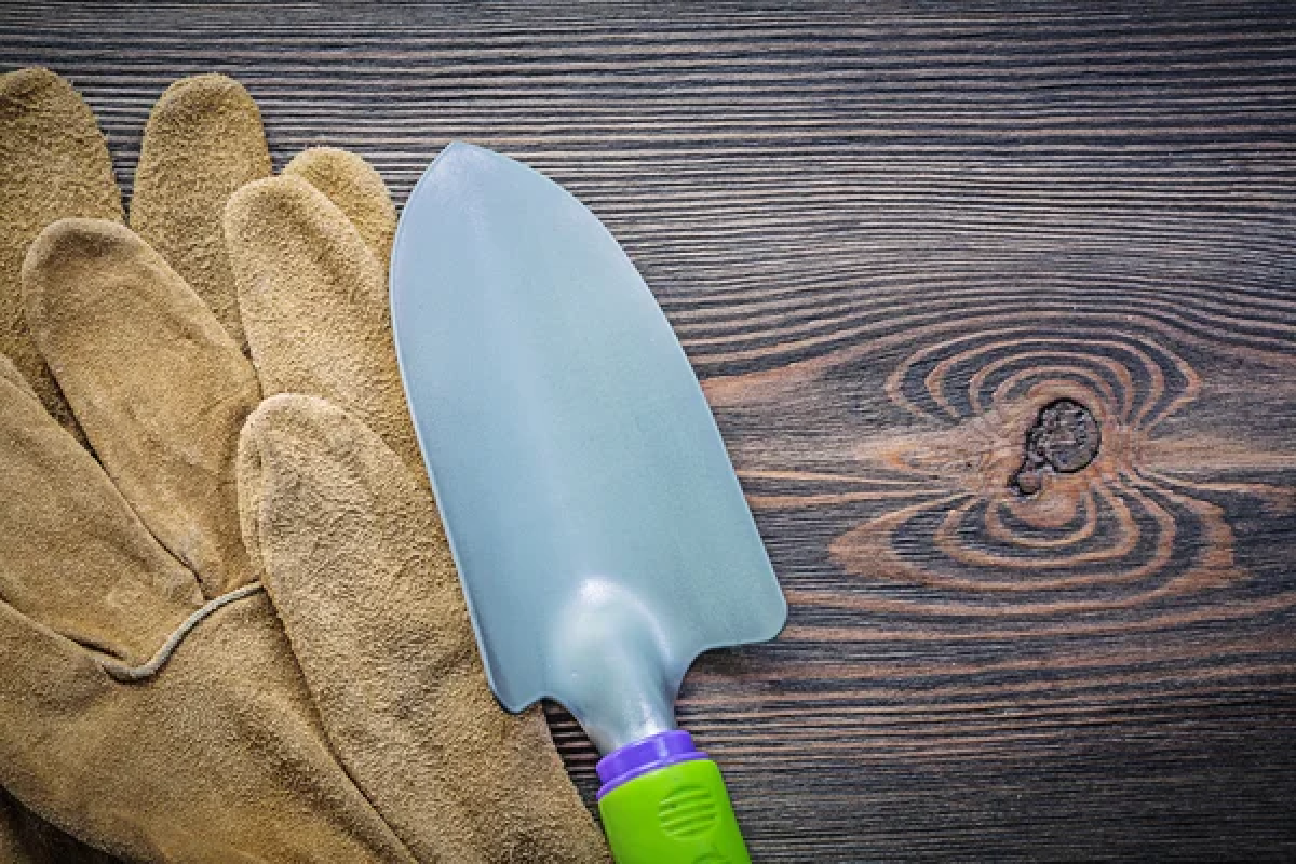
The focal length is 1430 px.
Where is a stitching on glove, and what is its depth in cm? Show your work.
Position in the image: (176, 638)
Edge pixels: (113, 677), (258, 582)
Size in the image = sqrt((258 - 113)^2 + (677 - 582)^2) = 173 px
Actual size ≈ 4.3 cm
Depth = focal length * actual size / size in the image = 1430 * 4.3 / 173 = 35.5 cm
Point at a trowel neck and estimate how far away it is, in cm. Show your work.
Position in the image: (644, 759)
Edge pixels: (599, 776), (692, 739)
Size in the image = sqrt((692 - 599)^2 + (776 - 739)^2) = 100 px
Actual size ≈ 2.4 cm
Depth = focal length * actual size / size in the image = 1430 * 2.4 / 100 = 34.3 cm
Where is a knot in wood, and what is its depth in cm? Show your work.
Position in the image: (1057, 443)
Edge pixels: (1018, 491), (1087, 409)
Size in the image = sqrt((1087 - 1018)^2 + (491 - 409)^2) = 107 px
Actual size ≈ 2.9 cm
Depth = focal length * actual size / size in the image = 1430 * 2.9 / 107 = 38.8 cm
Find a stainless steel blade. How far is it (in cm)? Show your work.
Position in the image: (569, 450)
Edge pixels: (456, 143), (672, 726)
Size in the image = sqrt((672 - 456)^2 + (726 - 143)^2) = 622 px
Actual size ≈ 15.9 cm
Depth = focal length * actual size / size in the image = 1430 * 15.9 / 622 = 36.6 cm
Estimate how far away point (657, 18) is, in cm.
39.6
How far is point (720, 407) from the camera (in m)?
0.388
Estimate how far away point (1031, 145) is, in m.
0.400
